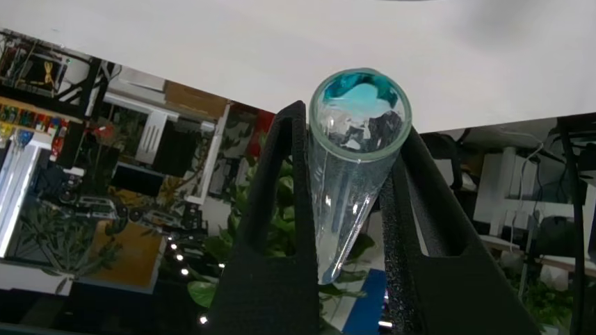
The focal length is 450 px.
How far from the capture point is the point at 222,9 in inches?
10.39

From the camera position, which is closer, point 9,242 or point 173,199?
point 173,199

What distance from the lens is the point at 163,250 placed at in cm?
405.4

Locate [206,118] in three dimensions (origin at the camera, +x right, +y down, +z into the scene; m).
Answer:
(-0.520, -0.282, 2.545)

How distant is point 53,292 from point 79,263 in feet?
0.969

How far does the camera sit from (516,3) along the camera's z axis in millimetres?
178

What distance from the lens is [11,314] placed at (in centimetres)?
352.8

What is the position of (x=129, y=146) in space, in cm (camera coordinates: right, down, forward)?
(-103.7, -13.0, 276.3)

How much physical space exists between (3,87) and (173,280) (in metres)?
2.801

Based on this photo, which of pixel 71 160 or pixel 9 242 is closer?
pixel 71 160

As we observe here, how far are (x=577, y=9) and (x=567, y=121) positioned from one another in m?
0.191

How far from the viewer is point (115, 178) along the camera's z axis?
8.739 ft

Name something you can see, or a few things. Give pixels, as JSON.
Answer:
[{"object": "clear test tube", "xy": [343, 201]}]

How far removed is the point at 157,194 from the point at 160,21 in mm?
2597

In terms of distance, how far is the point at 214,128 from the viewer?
271.7 centimetres

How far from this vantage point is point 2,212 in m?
3.100

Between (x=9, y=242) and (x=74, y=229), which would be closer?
(x=9, y=242)

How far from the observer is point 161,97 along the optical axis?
98.96 inches
